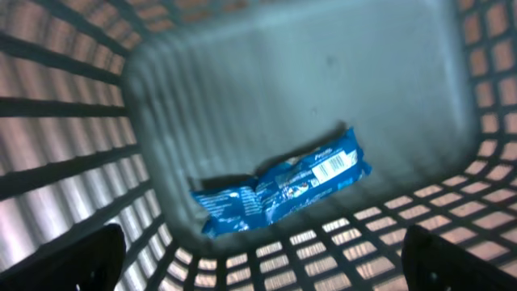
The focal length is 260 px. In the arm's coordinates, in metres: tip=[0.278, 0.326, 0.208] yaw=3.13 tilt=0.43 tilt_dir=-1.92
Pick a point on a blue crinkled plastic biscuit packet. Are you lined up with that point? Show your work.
Blue crinkled plastic biscuit packet: pixel (246, 206)
Where the gripper would land: (232, 167)
Offset right in the image ≈ 0.013 m
Offset up in the image ≈ -0.035 m
Image right, in the arm's axes = (cos(yaw), sin(yaw)) = (cos(3.13), sin(3.13)) = (-1.000, 0.012)
Image up, in the arm's axes = (-sin(yaw), cos(yaw)) = (-0.012, -1.000)
Move = offset right * image right + offset up * image up = 0.013 * (-1.000, 0.012) + (-0.035) * (-0.012, -1.000) = (-0.013, 0.035) m
New position = tip + move = (0.278, 0.326) + (-0.013, 0.035) = (0.265, 0.361) m
Length of the move = sqrt((-0.013)^2 + 0.035^2) = 0.037 m
Lined up (within 0.02 m)? 0.037 >= 0.02, so no
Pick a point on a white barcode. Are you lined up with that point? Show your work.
White barcode: pixel (342, 161)
Where the gripper would land: (232, 167)
Offset right in the image ≈ 0.109 m
Offset up in the image ≈ 0.010 m
Image right, in the arm's axes = (cos(yaw), sin(yaw)) = (cos(3.13), sin(3.13)) = (-1.000, 0.012)
Image up, in the arm's axes = (-sin(yaw), cos(yaw)) = (-0.012, -1.000)
Move = offset right * image right + offset up * image up = 0.109 * (-1.000, 0.012) + 0.010 * (-0.012, -1.000) = (-0.109, -0.009) m
New position = tip + move = (0.278, 0.326) + (-0.109, -0.009) = (0.169, 0.317) m
Length of the move = sqrt((-0.109)^2 + (-0.009)^2) = 0.109 m
Lined up (within 0.02 m)? 0.109 >= 0.02, so no
